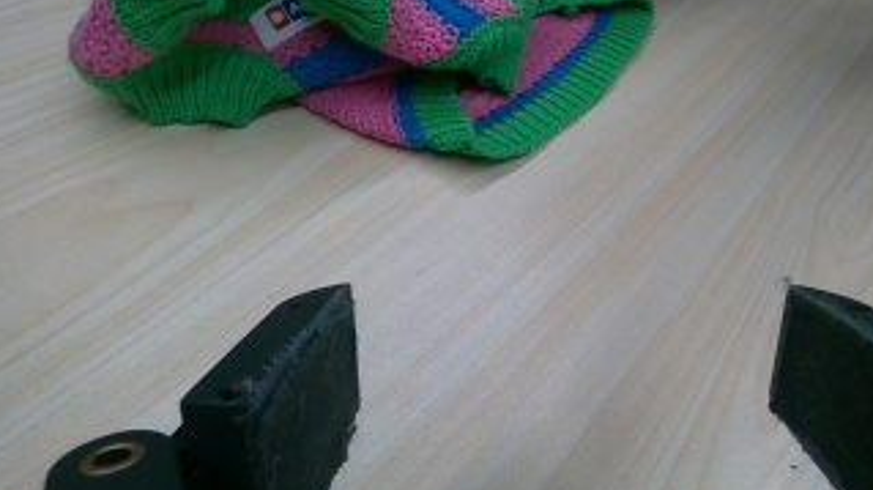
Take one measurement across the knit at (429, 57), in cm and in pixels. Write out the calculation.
True span ≈ 20.1 cm
Endpoints: (72, 57), (630, 57)
Span in pixels = 630 − 72 = 558 px
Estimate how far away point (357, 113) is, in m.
0.203
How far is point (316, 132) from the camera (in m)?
0.202
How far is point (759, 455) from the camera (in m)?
0.158
